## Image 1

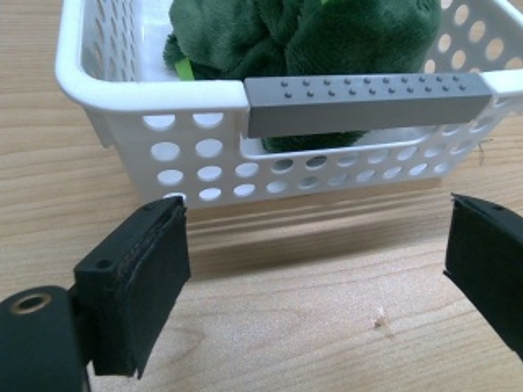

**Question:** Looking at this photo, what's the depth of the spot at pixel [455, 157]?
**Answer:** That's 162 mm.

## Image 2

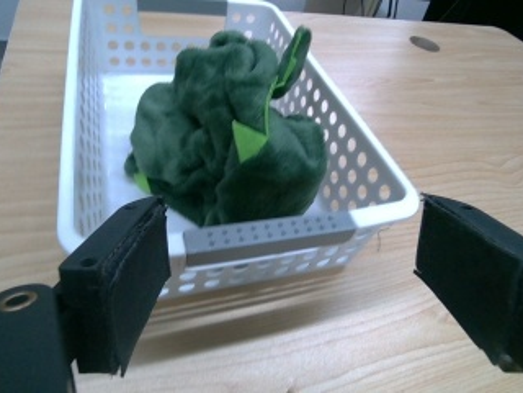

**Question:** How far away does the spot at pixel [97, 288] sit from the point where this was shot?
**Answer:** The camera is 63 mm from the spot at pixel [97, 288].

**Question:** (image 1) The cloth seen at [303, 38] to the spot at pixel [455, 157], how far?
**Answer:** Just about 94 mm.

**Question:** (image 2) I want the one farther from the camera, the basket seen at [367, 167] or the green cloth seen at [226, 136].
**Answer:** The basket lies farther out.

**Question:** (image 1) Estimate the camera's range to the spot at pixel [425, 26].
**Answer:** Maybe 123 mm.

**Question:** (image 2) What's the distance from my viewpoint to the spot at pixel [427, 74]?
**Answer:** Around 470 mm.

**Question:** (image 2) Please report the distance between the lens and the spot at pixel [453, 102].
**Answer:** Estimated at 433 mm.

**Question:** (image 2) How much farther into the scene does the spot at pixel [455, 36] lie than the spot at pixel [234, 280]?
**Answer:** The spot at pixel [455, 36] is farther by 395 mm.

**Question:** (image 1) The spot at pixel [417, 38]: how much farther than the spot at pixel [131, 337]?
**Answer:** Close to 57 mm.

